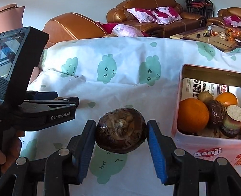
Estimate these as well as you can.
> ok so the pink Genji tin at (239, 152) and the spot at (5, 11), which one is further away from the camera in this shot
The spot at (5, 11)
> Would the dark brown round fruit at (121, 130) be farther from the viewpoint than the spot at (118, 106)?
No
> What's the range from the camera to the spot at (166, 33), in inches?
About 82.1 in
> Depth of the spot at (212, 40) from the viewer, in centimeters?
About 133.9 cm
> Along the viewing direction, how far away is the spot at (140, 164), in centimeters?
About 15.5 cm
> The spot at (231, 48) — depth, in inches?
About 45.7 in
